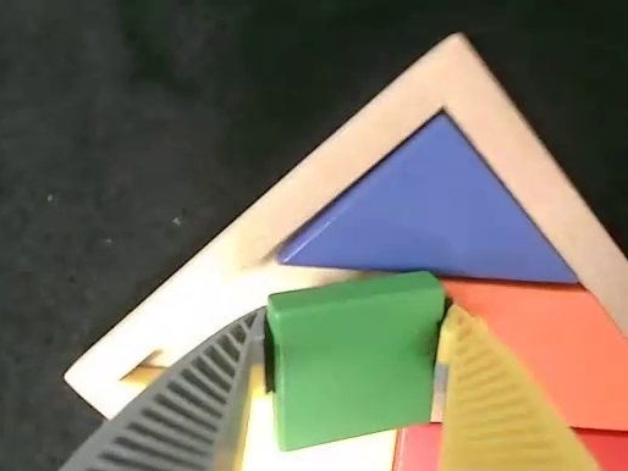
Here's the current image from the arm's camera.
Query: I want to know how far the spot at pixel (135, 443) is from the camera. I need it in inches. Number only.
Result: 3.4
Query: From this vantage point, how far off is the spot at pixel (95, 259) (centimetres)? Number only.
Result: 13.5
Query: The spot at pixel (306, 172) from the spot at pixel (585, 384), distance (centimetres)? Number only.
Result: 8.5
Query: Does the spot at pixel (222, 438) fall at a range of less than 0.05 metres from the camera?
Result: No
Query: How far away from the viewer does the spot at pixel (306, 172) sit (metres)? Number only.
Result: 0.121
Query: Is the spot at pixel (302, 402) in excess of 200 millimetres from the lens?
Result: No
